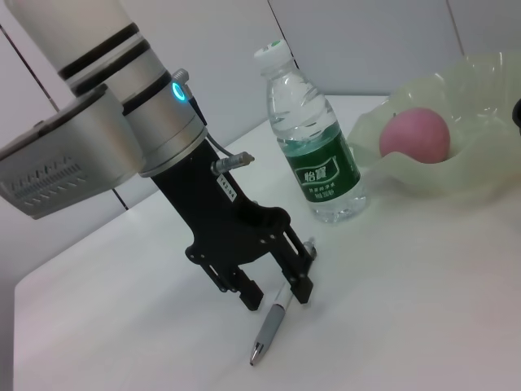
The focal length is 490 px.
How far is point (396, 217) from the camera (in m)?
0.45
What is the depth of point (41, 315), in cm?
62.7
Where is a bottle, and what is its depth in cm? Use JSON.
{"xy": [313, 143], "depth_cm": 45.0}
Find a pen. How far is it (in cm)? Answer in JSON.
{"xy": [273, 321], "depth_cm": 38.9}
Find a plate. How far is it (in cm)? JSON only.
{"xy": [471, 179], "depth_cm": 42.7}
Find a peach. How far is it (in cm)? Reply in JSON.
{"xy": [415, 137], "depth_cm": 46.4}
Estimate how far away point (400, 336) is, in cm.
33.0
